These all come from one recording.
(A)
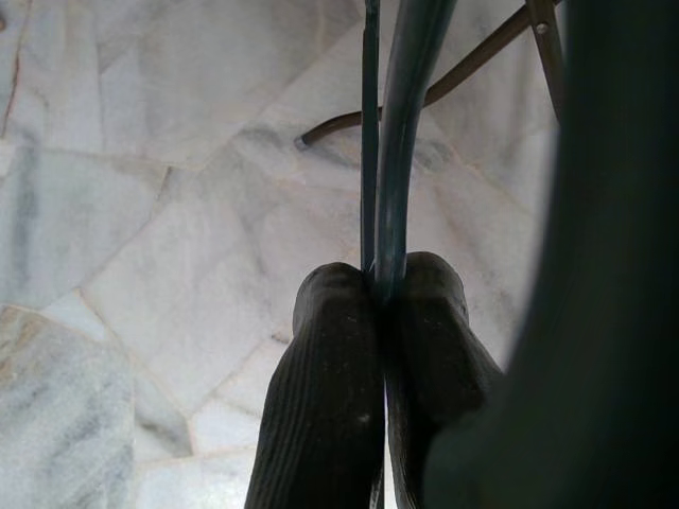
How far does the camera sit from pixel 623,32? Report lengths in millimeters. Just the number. 89
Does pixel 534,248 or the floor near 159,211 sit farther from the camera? floor near 159,211
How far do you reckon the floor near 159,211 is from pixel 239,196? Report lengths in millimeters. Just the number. 157
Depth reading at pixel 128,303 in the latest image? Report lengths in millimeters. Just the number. 772
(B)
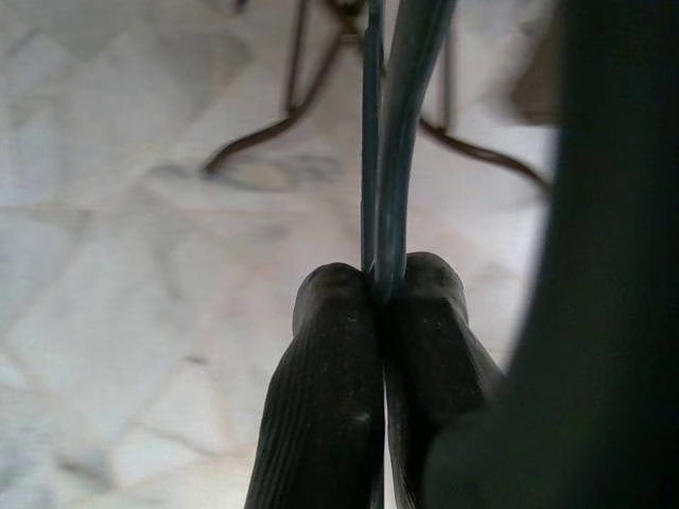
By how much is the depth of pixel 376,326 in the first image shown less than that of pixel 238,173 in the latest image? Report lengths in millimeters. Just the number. 760
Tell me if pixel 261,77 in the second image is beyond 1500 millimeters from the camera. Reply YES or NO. NO
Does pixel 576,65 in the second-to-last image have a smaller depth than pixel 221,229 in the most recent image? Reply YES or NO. YES
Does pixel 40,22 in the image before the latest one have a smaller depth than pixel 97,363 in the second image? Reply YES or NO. NO
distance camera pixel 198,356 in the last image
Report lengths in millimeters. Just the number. 740
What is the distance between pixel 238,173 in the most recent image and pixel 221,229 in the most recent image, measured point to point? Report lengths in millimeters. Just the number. 116
